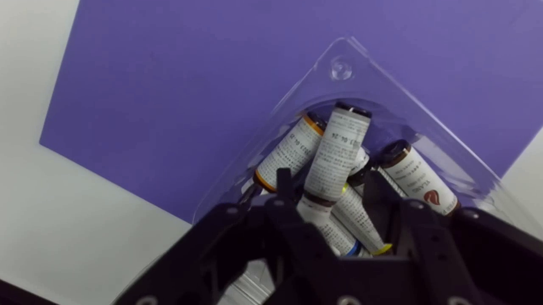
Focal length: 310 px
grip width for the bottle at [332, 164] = 2.4 centimeters
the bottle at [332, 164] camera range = 19.1 centimeters
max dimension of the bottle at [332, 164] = 6.6 centimeters
